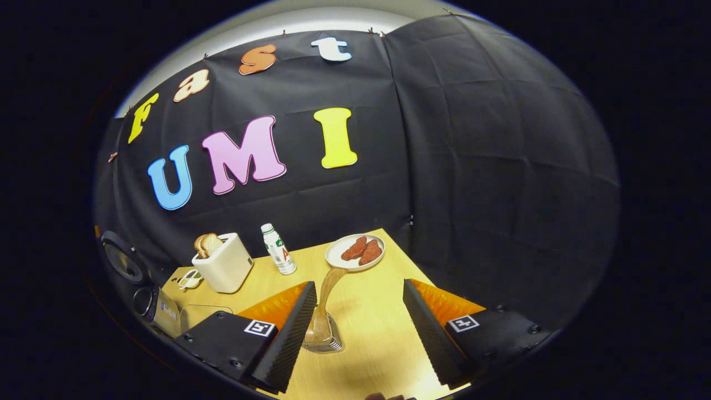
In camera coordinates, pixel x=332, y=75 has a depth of 643 mm.
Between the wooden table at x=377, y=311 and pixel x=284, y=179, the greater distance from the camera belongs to pixel x=284, y=179.
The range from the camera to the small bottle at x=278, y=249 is 492 mm.
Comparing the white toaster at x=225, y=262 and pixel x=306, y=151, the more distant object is pixel x=306, y=151.
